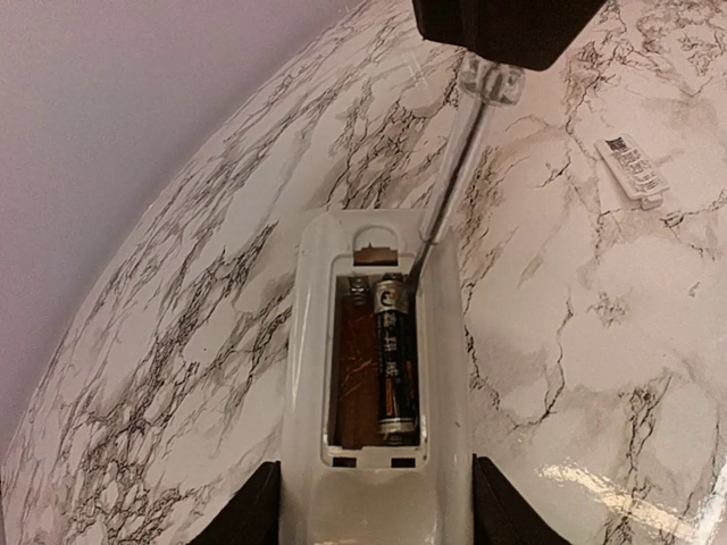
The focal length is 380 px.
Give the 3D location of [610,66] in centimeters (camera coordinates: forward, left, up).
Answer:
(21.7, -17.9, 15.9)

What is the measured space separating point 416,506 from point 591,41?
351mm

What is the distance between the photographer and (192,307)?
28.6 cm

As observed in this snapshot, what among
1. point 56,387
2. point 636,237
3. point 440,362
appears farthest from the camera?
point 56,387

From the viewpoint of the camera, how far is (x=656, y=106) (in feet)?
0.589

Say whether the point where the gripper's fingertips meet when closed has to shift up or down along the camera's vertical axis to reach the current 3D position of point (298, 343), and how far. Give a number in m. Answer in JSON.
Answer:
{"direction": "up", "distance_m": 0.037}

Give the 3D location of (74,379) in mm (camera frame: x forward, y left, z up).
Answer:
(342, 342, -115)

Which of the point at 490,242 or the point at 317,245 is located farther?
the point at 490,242

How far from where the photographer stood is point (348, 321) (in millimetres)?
105

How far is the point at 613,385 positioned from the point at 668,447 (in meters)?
0.034

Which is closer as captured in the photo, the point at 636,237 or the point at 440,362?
the point at 440,362

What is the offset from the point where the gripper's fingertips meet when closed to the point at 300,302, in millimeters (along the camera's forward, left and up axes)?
(10, 20, 47)

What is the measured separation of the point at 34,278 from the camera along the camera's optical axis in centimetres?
40.8

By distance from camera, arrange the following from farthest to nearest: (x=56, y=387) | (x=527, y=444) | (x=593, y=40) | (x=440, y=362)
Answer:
(x=56, y=387), (x=593, y=40), (x=527, y=444), (x=440, y=362)

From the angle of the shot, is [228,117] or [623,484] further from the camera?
[228,117]

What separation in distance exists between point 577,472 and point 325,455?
0.096 metres

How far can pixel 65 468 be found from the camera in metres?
0.266

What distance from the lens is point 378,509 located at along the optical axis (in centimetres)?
7.5

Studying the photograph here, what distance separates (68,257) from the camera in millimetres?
442

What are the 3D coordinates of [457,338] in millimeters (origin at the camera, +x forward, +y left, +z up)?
(96, -22, -15)

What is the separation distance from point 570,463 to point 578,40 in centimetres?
32.1

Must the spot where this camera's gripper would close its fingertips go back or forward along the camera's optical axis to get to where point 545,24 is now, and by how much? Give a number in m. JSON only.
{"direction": "back", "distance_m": 0.048}

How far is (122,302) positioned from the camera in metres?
0.368

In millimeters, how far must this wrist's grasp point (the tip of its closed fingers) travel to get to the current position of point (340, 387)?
27

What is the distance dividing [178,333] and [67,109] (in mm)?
401

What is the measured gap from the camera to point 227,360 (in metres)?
0.232

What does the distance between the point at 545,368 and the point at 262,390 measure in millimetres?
149
